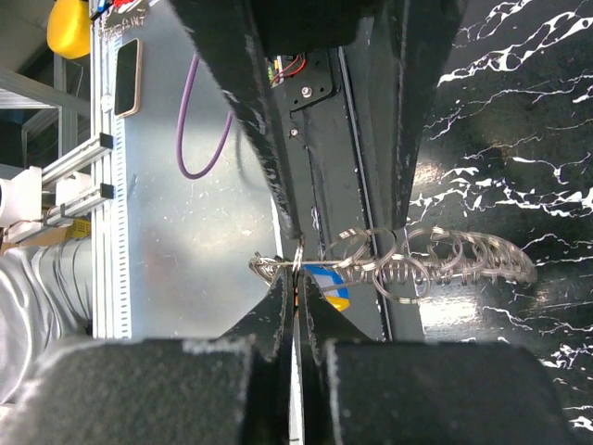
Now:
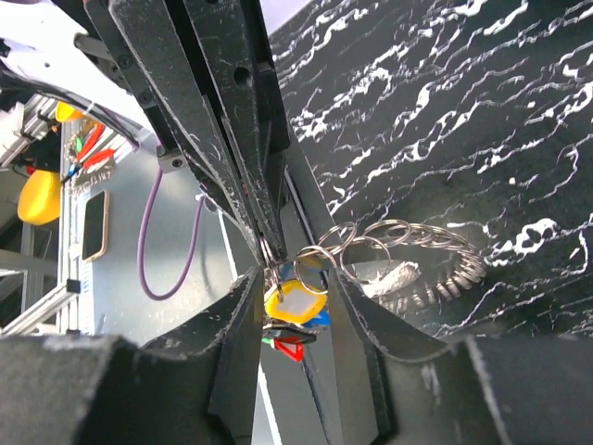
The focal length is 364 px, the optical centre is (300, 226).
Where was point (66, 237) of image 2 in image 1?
[97, 86]
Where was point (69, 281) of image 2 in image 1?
[102, 135]
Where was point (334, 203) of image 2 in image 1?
hidden
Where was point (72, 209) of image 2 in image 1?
[103, 54]
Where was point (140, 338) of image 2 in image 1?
[169, 208]
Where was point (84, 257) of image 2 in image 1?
[116, 112]
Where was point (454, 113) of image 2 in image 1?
[571, 15]
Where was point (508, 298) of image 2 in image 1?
[554, 251]
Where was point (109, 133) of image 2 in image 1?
out of view
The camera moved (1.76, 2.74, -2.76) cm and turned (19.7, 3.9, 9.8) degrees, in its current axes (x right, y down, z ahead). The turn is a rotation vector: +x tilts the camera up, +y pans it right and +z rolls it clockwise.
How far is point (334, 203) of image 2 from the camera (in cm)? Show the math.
In image 1: hidden, so can't triangulate
Depth ≈ 48.2 cm
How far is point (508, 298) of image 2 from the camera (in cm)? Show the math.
In image 1: (554, 251)
Lens distortion: small
With the camera's turn undone = (554, 251) rotated by (-19.7, -3.9, -9.8) degrees = (545, 336)
Shift in y = 336 − 298 = 38 px
Pixels from centre = 336 − 226 = 110 px
Depth = (focal length × move down − pixels from centre × move ahead) ÷ shift = (364 × 2.74 − 110 × (-2.76)) ÷ 38 = (997.36 − (-303.6)) ÷ 38 = 1300.96 ÷ 38 = 34.2 cm
